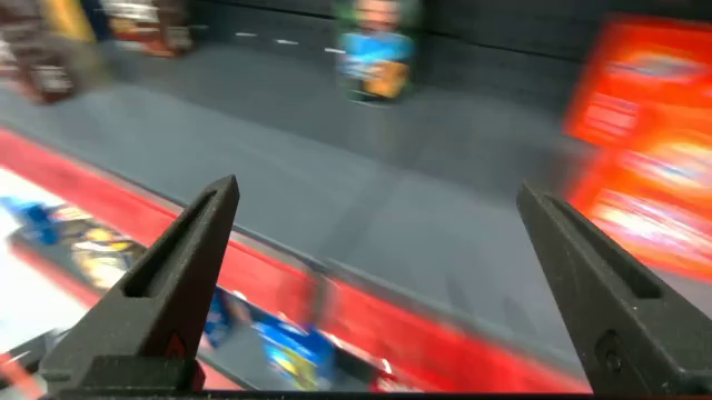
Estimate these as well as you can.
> Looking at this photo, what's the depth of pixel <585, 311> (mm)? Reply in plain English.
Looking through the camera, pixel <585, 311> is about 86 mm away.
> is the camera less than 200 mm away from the chip can at <376, 56>
(yes/no)
no
> What's the camera's distance to pixel <157, 191> (mm)? Reply in plain English.
Measured from the camera, pixel <157, 191> is 340 mm away.
> Depth reading at pixel <391, 223> (mm)? Reply in plain English.
The image puts pixel <391, 223> at a depth of 283 mm.
> Measure pixel <585, 311> to the chip can at <376, 56>, straight line. Report lengths in mm. Reply in plain English.
Measured point to point, pixel <585, 311> and the chip can at <376, 56> are 336 mm apart.
